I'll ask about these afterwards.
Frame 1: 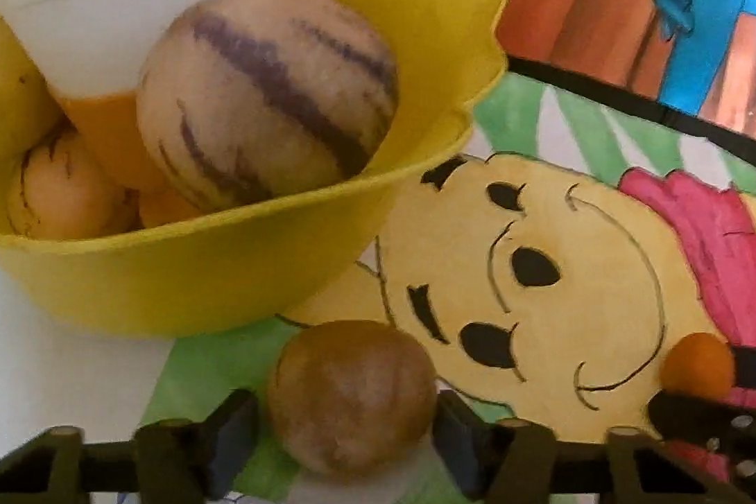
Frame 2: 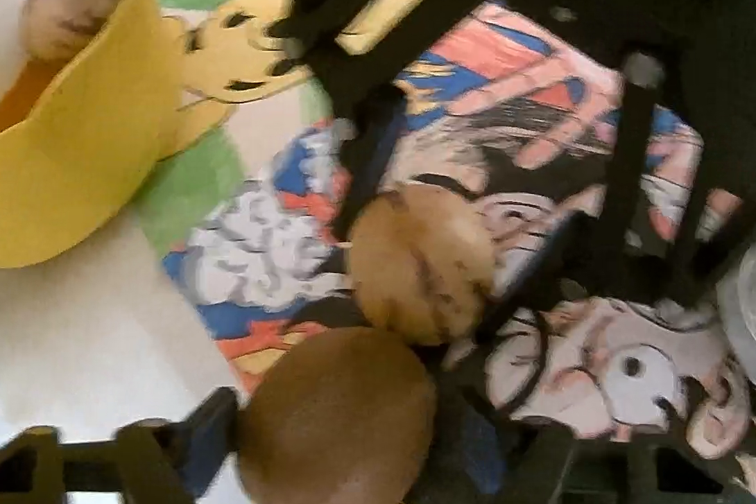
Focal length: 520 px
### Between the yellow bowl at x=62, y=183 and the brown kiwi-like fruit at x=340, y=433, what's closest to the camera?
the brown kiwi-like fruit

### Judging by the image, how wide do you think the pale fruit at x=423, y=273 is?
around 4.6 centimetres

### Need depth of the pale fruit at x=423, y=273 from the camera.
around 14.3 centimetres

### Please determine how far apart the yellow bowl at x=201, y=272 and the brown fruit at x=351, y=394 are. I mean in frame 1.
around 4.8 centimetres

